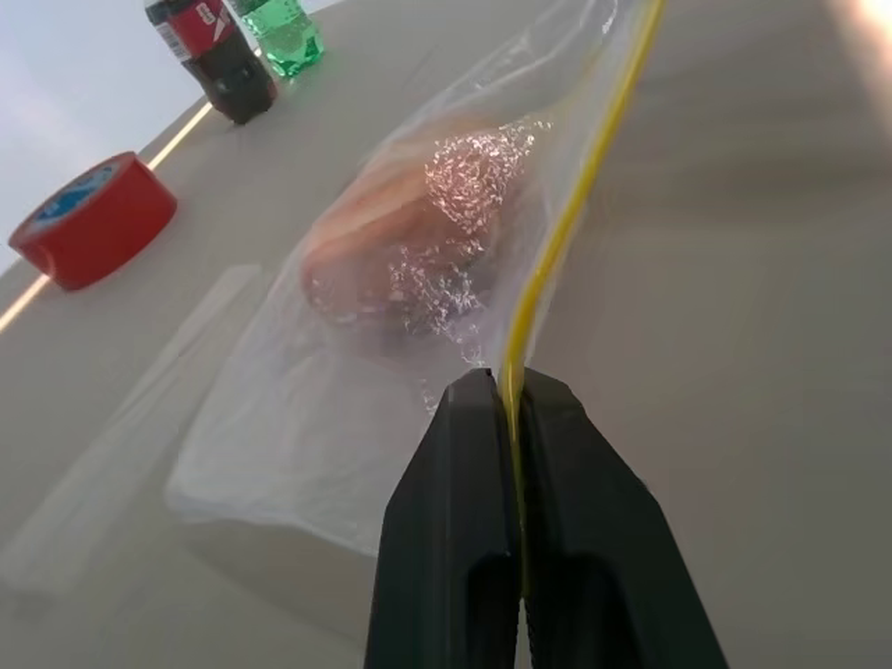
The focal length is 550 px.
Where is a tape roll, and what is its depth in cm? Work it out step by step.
Location: (113, 209)
Opposite edges: (42, 271), (152, 173)
Span in the image = √((152 - 42)² + (271 - 173)²) = 147 px
True span ≈ 10.4 cm
Depth = focal length × true span / span in the image = 550 × 10.4 / 147 = 38.9 cm
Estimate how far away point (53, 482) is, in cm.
23.0
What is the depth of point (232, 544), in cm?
16.1
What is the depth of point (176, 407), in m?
0.23
